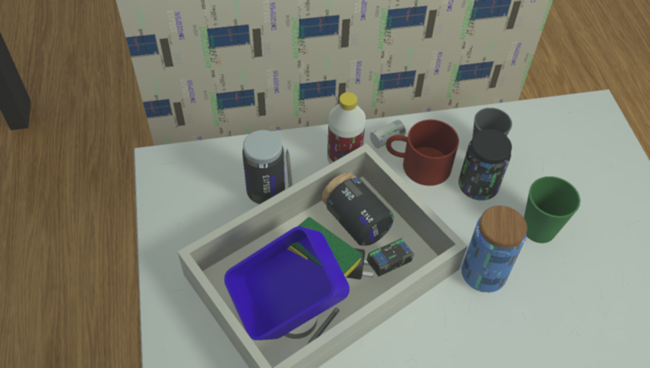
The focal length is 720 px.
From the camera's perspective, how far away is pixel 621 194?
4.311ft

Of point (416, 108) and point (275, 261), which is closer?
point (275, 261)

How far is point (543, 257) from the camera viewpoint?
1231mm

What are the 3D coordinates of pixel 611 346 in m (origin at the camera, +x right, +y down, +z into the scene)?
(0.451, 0.255, 1.137)

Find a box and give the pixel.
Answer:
[389, 257]

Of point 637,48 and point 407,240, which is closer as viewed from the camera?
point 407,240

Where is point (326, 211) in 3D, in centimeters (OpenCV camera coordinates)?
(0.3, 4.9, 127.3)

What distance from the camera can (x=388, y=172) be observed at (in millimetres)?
1237

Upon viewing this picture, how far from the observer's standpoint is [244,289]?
113.4 cm

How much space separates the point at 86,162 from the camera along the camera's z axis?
2177 millimetres

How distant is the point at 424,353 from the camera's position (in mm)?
1123

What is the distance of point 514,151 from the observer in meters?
1.37

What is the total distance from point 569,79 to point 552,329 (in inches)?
58.32

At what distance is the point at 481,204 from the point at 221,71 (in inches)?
27.91

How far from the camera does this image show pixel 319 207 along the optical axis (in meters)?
1.28

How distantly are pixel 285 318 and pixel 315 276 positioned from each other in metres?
0.08

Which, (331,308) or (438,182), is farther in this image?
(438,182)

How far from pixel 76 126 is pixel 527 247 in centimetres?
154.7
